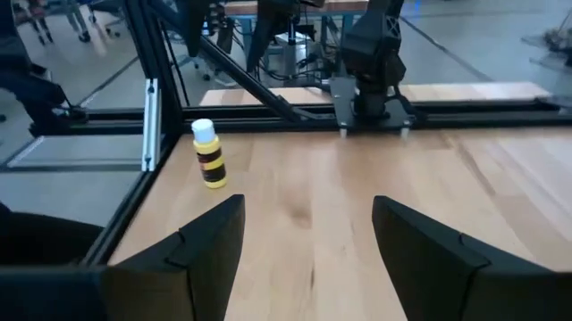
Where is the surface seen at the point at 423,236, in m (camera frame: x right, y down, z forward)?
(0.036, 0.020, 0.074)

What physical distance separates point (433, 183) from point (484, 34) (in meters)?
4.27

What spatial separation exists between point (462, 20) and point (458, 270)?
5.20 metres

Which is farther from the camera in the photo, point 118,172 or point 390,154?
point 118,172

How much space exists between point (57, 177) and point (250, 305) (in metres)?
2.02

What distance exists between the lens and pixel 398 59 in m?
0.46

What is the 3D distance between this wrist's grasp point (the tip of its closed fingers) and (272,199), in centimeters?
29.4

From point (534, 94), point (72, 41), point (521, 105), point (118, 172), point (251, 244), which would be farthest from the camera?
point (72, 41)

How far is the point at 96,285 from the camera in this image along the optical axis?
0.110ft

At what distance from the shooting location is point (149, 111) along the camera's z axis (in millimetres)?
470

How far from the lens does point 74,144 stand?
207.1 cm

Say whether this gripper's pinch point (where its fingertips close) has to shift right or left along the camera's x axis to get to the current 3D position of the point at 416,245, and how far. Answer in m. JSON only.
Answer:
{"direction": "right", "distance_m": 0.025}

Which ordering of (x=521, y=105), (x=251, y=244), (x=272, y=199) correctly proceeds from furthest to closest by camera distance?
1. (x=521, y=105)
2. (x=272, y=199)
3. (x=251, y=244)

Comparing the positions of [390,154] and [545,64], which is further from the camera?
[545,64]

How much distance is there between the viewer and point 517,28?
373.7 centimetres

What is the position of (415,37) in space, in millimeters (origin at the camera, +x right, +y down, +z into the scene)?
(1653, -1532, 3660)

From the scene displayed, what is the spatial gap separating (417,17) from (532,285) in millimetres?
5253

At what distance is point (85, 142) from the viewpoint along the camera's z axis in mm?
2083

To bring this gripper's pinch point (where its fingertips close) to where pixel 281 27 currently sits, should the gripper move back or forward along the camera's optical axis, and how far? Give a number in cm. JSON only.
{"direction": "forward", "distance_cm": 19.2}

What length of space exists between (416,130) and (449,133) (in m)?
0.05

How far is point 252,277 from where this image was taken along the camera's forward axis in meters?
0.31

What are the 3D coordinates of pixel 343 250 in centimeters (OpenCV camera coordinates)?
(6.7, 10.5, 33.1)

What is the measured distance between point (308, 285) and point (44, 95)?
55.7cm

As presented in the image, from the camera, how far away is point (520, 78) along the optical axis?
257.8cm

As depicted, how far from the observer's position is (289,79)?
2692mm

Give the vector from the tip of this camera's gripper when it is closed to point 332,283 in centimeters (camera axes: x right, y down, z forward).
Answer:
(3.9, 11.1, 19.0)

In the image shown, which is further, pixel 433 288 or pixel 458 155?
pixel 458 155
